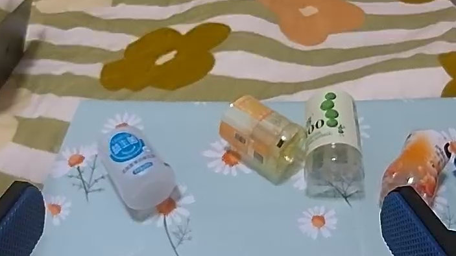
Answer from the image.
Taking the green-label cup located at x=334, y=144 as the fixed target, in which direction, right or left, must the yellow cup located at x=263, y=137 travel within the frame?
A: left B: right
B: right
Can you confirm whether the white-and-blue cup located at x=135, y=170 is wider than 10 centimeters?
A: Yes B: No
B: No
Given the white-and-blue cup located at x=135, y=170, is the orange cup located at x=415, y=170 left or right of it in the image?
A: right B: left
A: right
